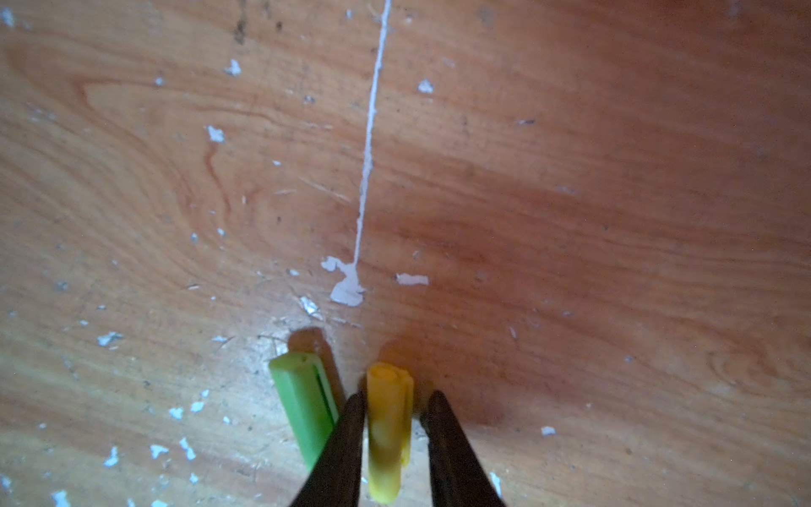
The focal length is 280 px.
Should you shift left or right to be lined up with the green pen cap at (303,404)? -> Left
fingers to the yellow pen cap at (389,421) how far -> 7 mm
